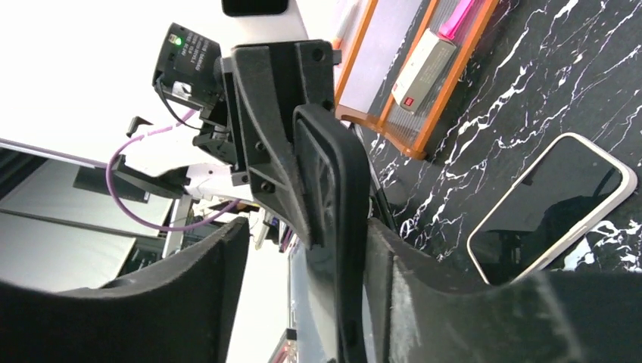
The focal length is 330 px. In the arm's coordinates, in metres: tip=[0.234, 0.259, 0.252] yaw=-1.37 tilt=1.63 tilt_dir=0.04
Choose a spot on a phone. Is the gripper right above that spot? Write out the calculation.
Phone: at (576, 183)
Where the gripper would land: (317, 227)
Offset right in the picture ≈ 0.026 m
Offset up in the picture ≈ 0.098 m
Picture right, in the arm's axes = (cos(yaw), sin(yaw)) = (cos(-1.37), sin(-1.37)) = (0.199, -0.980)
Picture up, in the arm's axes = (-sin(yaw), cos(yaw)) = (0.980, 0.199)
Move = offset right × picture right + offset up × picture up = 0.026 × (0.199, -0.980) + 0.098 × (0.980, 0.199) = (0.101, -0.006) m
Target = tip + move = (0.234, 0.259) + (0.101, -0.006) = (0.335, 0.253) m
Length of the move = √(0.101² + (-0.006)²) = 0.101 m
Lined up (within 0.02 m)? 0.101 ≥ 0.02, so no
